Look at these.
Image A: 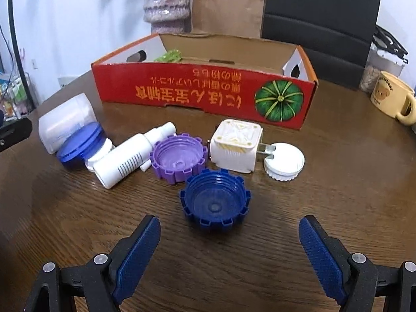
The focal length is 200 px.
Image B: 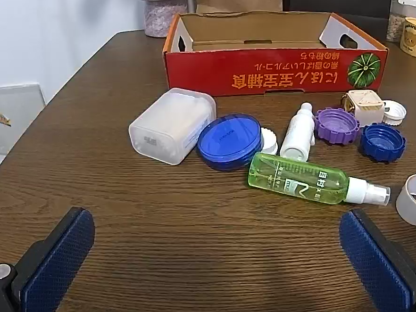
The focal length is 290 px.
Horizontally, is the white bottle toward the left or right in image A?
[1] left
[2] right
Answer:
1
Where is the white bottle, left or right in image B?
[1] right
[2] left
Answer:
1
